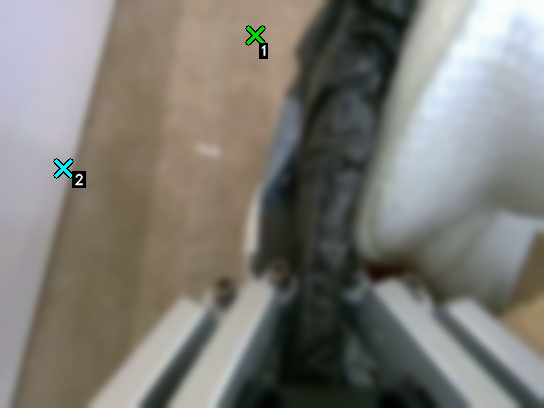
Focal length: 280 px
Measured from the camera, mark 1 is 61.2 centimetres away.
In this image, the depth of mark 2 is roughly 44.5 centimetres.
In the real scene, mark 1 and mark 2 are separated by 41.5 centimetres, point to point.
